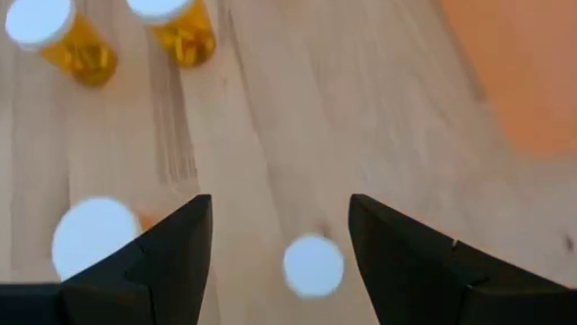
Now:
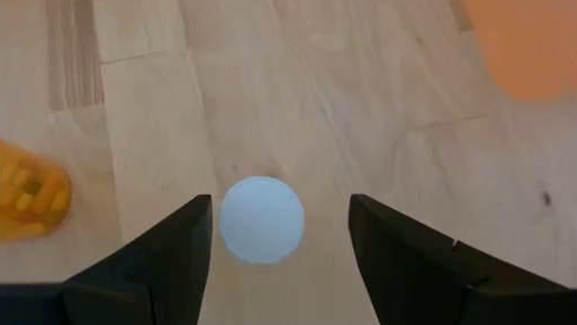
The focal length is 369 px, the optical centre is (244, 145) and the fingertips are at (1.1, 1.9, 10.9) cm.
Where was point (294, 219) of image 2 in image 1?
[335, 266]
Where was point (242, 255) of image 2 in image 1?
[297, 290]
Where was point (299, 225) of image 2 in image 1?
[338, 270]
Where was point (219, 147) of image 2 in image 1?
[283, 206]
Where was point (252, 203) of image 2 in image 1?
[306, 254]
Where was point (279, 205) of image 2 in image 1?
[324, 254]
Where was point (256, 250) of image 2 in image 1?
[307, 288]
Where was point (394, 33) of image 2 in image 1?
[419, 108]
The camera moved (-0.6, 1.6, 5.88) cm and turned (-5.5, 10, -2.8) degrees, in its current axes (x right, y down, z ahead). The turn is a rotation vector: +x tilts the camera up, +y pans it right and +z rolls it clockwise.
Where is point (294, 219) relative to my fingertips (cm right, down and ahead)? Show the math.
In image 1: (335, 266)
Lens distortion: small
Corrected for the turn = (335, 266) rotated by (5.5, -10, 2.8) degrees = (263, 228)
Parallax in x = 263 - 294 = -31 px
Pixels from centre = 263 - 244 = 19 px
Depth = (focal length × move right - pixels from centre × move ahead) / parallax = (369 × (-0.6) - 19 × 5.88) / (-31) = (-221.4 - 111.72) / (-31) = -333.12 / (-31) = 10.7 cm
Right of the camera = (x - centre x) × depth / focal length = (294 - 244) × 10.7 / 369 = 1.4 cm
Down from the camera = (y - centre y) × depth / focal length = (219 - 145) × 10.7 / 369 = 2.1 cm
Offset = (right, down, depth) - fingertips = (1.4, 2.1, 10.7) - (1.1, 1.9, 10.9) = (0.3, 0.2, -0.2) cm
Between the fingers? yes
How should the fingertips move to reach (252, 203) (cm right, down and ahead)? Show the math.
In image 1: (306, 254)
Lens distortion: small
Corrected for the turn = (306, 254) rotated by (5.5, -10, 2.8) degrees = (236, 216)
Parallax in x = 236 - 252 = -16 px
Pixels from centre = 236 - 244 = -8 px
Depth = (focal length × move right - pixels from centre × move ahead) / parallax = (369 × (-0.6) - (-8) × 5.88) / (-16) = (-221.4 - (-47.04)) / (-16) = -174.36 / (-16) = 10.9 cm
Right of the camera = (x - centre x) × depth / focal length = (252 - 244) × 10.9 / 369 = 0.2 cm
Down from the camera = (y - centre y) × depth / focal length = (203 - 145) × 10.9 / 369 = 1.7 cm
Offset = (right, down, depth) - fingertips = (0.2, 1.7, 10.9) - (1.1, 1.9, 10.9) = (-0.9, -0.2, 0.0) cm
Between the fingers? yes
